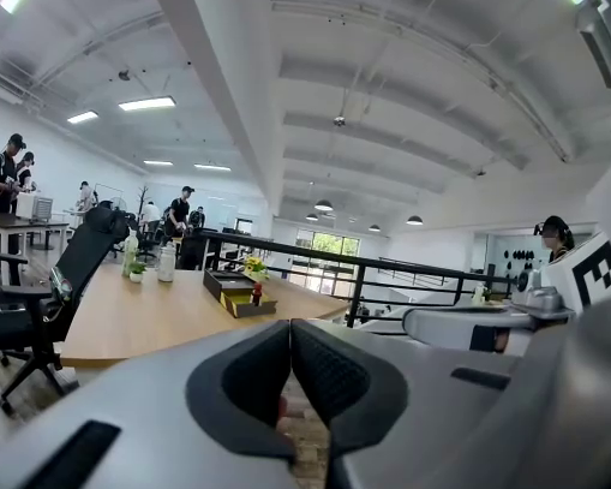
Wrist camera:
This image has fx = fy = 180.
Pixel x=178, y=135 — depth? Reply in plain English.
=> I'd estimate 12.4 ft.
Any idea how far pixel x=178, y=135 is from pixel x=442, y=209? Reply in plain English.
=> It comes to 27.6 ft.
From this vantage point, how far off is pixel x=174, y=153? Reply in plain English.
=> Pixel x=174, y=153 sits about 14.9 ft away.
